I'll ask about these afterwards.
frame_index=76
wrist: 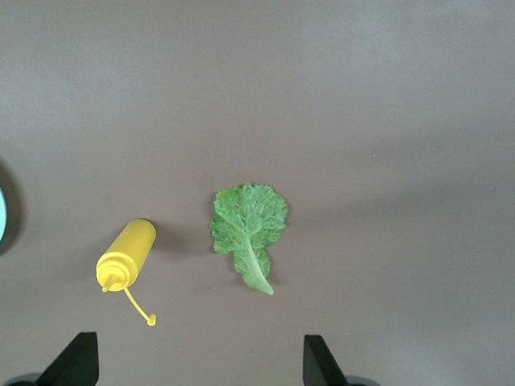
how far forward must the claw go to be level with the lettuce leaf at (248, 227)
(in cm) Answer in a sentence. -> The forward offset of the lettuce leaf at (248, 227) from the gripper's fingertips along the gripper's pointing direction is 35.2 centimeters.
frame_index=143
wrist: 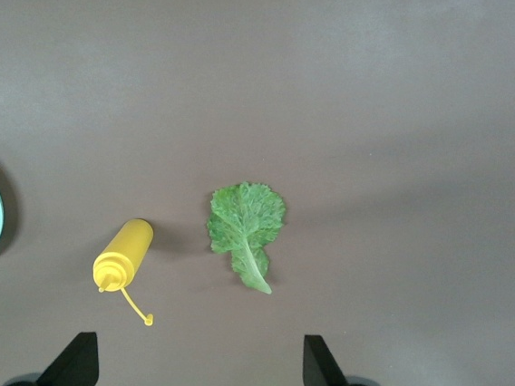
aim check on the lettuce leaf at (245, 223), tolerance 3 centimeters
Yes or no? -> no
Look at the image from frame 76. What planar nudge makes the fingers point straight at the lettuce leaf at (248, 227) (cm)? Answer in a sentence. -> To line the gripper up with the lettuce leaf at (248, 227), it should move 4.5 centimeters right and 0.1 centimeters up.
